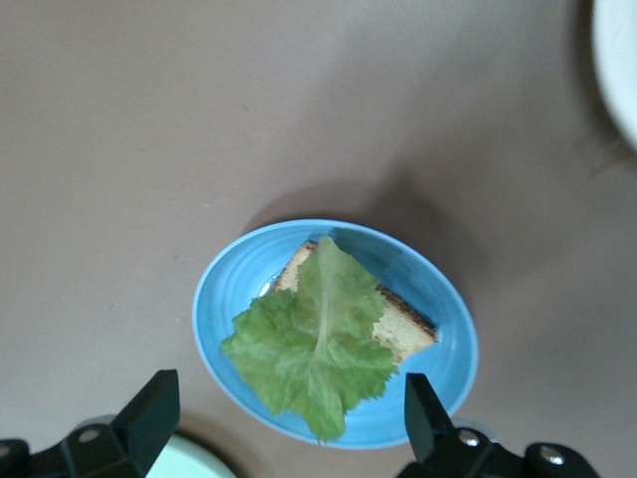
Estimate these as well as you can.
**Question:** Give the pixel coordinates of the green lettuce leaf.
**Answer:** (314, 344)

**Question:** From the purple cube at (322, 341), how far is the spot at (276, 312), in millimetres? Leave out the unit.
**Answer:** Not found

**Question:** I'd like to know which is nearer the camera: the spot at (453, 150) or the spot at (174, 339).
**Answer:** spot at (453, 150)

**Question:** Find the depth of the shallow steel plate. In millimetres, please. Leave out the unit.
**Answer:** Shallow steel plate not visible

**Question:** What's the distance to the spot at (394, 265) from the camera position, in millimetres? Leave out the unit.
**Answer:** 248

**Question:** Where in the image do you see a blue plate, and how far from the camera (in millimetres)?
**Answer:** (224, 289), 284 millimeters

